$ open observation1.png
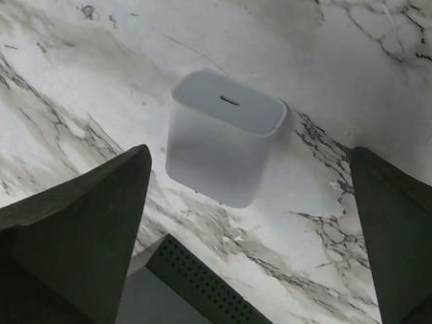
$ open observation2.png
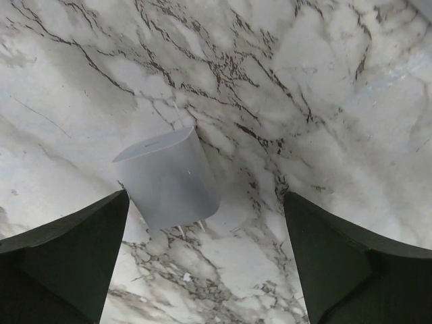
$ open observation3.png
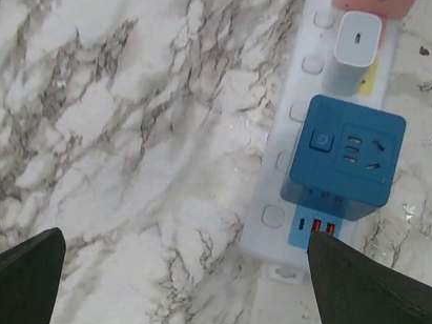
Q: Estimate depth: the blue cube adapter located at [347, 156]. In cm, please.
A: 24.6
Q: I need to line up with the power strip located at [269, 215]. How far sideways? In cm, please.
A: right by 5.5
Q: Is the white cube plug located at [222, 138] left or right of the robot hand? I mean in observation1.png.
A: left
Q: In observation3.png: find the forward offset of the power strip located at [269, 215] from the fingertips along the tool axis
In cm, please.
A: 9.6
